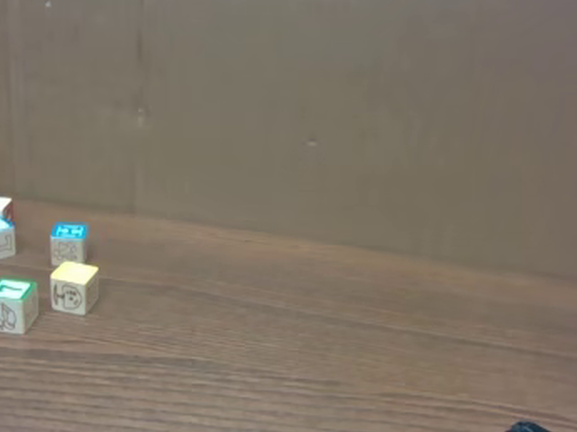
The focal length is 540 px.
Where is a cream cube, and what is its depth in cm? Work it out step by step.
Location: (72, 282)
Edge pixels: (74, 262), (74, 312)
Size in pixels = 312 - 262 = 50 px
Real size ≈ 4.1 cm
Depth = focal length * real size / size in pixels = 540 * 4.1 / 50 = 44.3 cm
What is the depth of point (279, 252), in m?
0.60
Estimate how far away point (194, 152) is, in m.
0.61
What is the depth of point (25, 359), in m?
0.39
